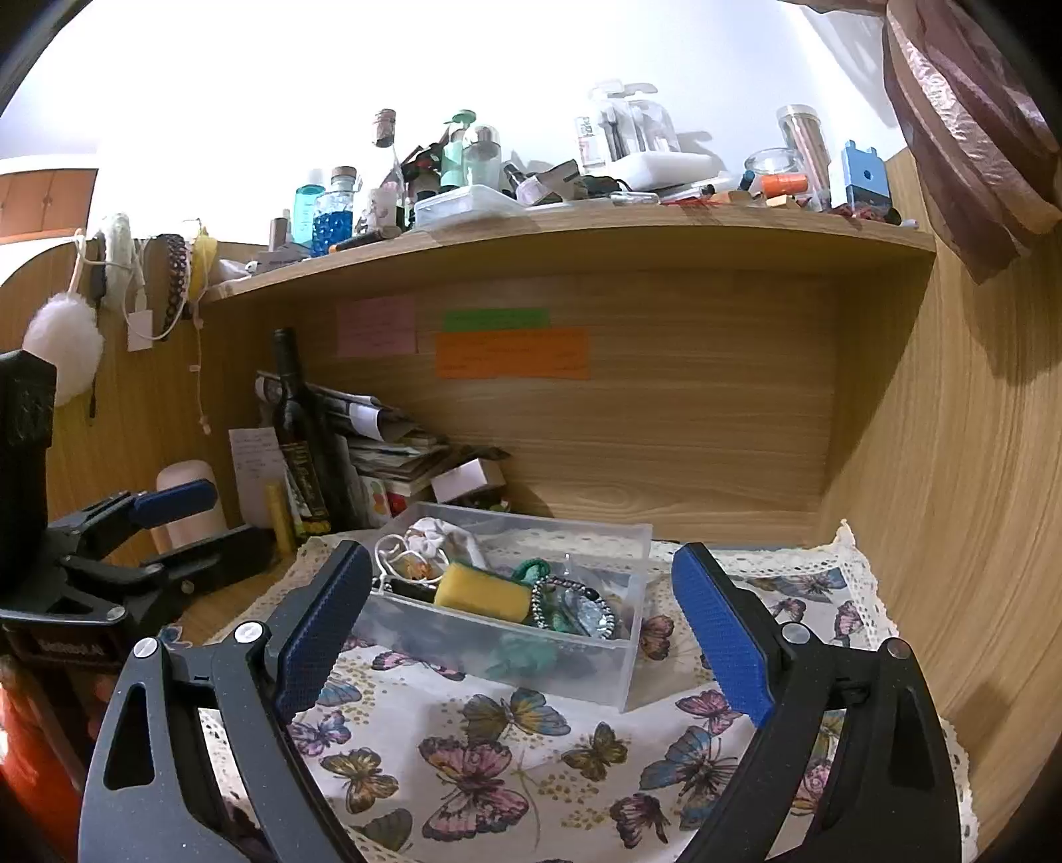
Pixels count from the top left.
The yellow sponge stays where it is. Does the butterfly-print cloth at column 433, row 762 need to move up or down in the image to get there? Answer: Up.
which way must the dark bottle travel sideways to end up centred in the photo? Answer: Right.
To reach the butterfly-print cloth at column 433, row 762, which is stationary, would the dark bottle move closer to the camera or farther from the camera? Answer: Closer.
